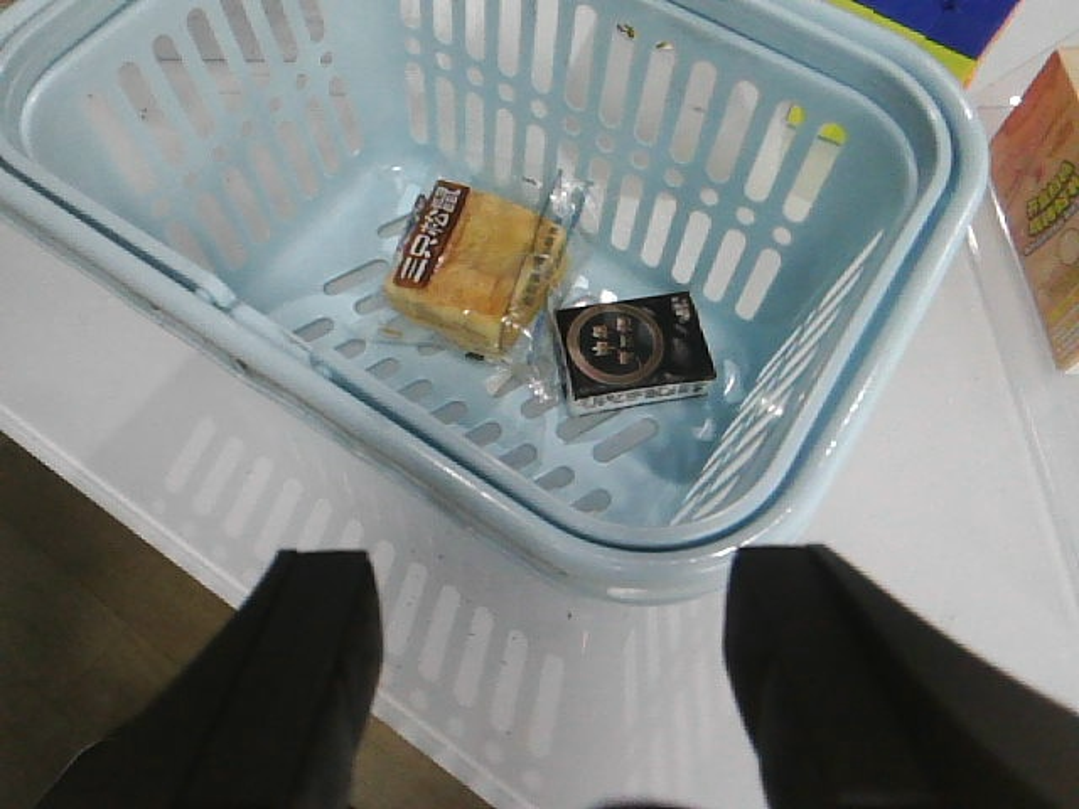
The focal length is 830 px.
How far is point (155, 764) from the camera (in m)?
0.078
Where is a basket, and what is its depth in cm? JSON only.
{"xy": [226, 155], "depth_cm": 39.3}
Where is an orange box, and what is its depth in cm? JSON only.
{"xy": [1036, 144], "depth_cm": 46.3}
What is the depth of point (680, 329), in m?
0.421
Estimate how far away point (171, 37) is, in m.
0.336
